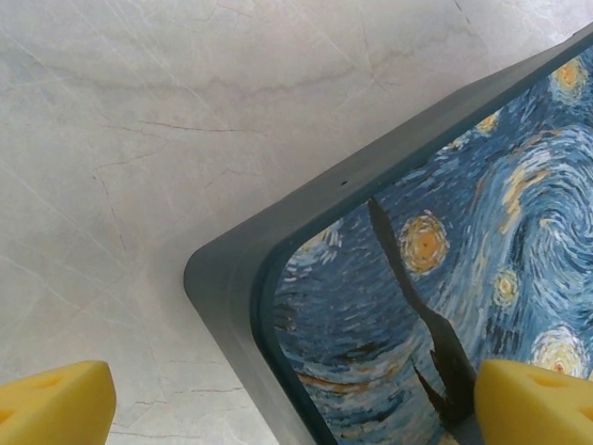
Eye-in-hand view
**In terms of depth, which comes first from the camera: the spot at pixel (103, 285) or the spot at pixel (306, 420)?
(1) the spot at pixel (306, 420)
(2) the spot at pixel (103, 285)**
1

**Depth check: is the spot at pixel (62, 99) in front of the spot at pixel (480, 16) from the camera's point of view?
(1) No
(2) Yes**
2

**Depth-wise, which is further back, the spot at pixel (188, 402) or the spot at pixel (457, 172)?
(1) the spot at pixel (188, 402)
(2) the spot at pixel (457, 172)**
1

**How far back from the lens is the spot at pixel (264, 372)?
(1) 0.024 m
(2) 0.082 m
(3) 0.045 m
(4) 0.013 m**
2

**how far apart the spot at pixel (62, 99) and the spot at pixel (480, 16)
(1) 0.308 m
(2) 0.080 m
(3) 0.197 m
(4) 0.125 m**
3

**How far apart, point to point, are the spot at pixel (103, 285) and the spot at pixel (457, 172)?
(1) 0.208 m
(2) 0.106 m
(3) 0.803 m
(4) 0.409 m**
2

